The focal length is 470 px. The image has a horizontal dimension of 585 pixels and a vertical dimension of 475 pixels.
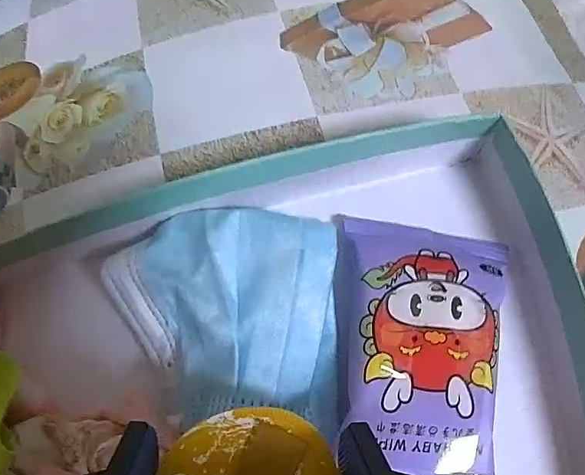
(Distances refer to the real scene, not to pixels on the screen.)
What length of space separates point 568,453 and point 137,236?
7.01 inches

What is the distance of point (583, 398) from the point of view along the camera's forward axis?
0.436 ft

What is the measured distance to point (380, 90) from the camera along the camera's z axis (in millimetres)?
196

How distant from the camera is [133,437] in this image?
0.098 m

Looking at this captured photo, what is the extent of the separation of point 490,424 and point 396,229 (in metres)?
0.074

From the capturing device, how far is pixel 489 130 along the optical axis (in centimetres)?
16.1

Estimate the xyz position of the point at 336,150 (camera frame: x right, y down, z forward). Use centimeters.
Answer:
(1.5, -2.9, 15.5)

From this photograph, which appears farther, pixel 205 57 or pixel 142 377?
pixel 205 57

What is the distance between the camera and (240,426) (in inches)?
4.18

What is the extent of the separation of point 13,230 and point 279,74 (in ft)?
0.446

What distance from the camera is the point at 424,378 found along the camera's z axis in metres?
0.136

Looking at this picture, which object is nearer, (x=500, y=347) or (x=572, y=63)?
(x=500, y=347)

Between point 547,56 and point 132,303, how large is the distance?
224 mm

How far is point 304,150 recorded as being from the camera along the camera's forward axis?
15.2cm

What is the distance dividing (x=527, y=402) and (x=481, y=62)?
151mm

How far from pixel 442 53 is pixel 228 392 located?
175 millimetres

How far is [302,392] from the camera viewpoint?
13.5 cm

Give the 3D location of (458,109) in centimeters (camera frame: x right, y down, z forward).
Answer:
(7.3, -5.7, 19.3)

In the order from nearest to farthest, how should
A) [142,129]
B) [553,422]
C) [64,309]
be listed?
[553,422] < [64,309] < [142,129]

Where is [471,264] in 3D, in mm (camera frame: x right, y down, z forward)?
(62, 8, 154)

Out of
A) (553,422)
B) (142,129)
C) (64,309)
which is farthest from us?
(142,129)

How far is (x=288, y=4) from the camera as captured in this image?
21.2 cm

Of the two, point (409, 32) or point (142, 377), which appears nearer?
point (142, 377)
